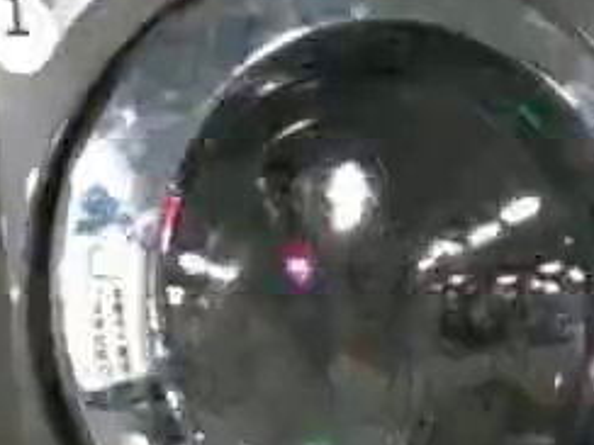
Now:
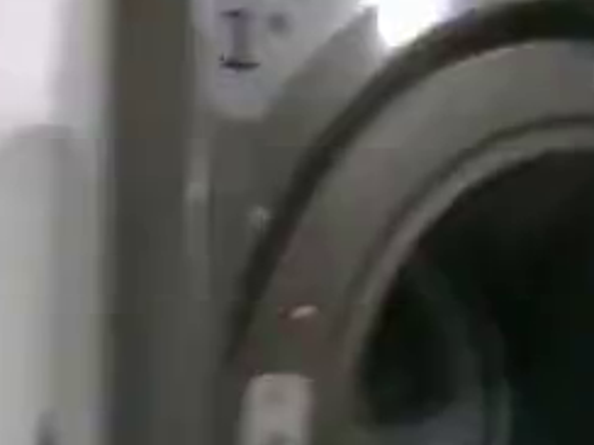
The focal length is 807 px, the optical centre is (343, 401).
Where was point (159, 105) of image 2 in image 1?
out of view
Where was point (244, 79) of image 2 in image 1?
[25, 42]
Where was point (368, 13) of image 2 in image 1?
out of view
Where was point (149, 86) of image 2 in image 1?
out of view
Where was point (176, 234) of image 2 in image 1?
out of view
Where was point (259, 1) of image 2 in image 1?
out of view
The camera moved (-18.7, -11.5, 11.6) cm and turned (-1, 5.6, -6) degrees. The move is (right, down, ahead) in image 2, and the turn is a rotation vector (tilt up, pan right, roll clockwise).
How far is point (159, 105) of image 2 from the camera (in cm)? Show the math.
In image 1: out of view, so can't triangulate
Depth by eye ≈ 37.8 cm
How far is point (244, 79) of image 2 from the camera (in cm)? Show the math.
In image 1: (25, 42)
Lens distortion: small
With the camera's turn undone = (25, 42) rotated by (1, -5.6, 6) degrees = (-30, -28)
Disparity in x = -30 - 244 = -274 px
Pixels from centre = -30 - 343 = -373 px
Depth = (focal length × move right - pixels from centre × move ahead) / disparity = (807 × (-18.7) - (-373) × 11.6) / (-274) = (-15090.9 - (-4326.8)) / (-274) = -10764.1 / (-274) = 39.3 cm
